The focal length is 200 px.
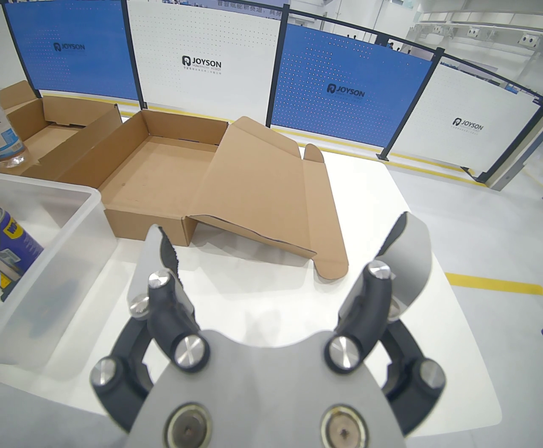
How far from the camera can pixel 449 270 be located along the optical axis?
4.471 ft

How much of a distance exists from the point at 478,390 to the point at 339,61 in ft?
7.806

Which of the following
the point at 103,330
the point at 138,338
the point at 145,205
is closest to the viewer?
the point at 138,338

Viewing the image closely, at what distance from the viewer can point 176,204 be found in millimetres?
370

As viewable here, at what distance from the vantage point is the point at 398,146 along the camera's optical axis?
93.82 inches

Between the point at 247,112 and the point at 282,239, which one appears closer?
the point at 282,239

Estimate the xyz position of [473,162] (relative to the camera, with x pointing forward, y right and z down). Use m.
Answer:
(2.378, 2.505, -0.660)

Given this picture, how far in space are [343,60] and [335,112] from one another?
48.3 cm

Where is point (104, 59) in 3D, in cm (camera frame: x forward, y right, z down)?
(197.6, -176.9, -166.0)

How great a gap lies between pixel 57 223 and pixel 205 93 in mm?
2357

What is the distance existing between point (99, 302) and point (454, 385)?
1.537ft

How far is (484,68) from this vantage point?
1.985m

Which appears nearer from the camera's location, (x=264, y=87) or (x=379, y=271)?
(x=379, y=271)

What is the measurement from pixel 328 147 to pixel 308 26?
115.1 centimetres

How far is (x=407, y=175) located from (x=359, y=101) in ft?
3.138

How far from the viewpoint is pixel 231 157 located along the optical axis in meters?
0.398

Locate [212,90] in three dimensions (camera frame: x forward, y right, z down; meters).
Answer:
(2.155, -0.638, -1.356)

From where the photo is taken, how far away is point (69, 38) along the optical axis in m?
1.828

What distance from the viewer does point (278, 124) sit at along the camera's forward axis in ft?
7.755

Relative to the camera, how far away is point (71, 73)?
6.822 ft

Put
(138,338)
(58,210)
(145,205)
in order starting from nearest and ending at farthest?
(138,338) → (58,210) → (145,205)

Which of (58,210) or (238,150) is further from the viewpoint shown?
(238,150)

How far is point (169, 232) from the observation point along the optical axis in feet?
0.953
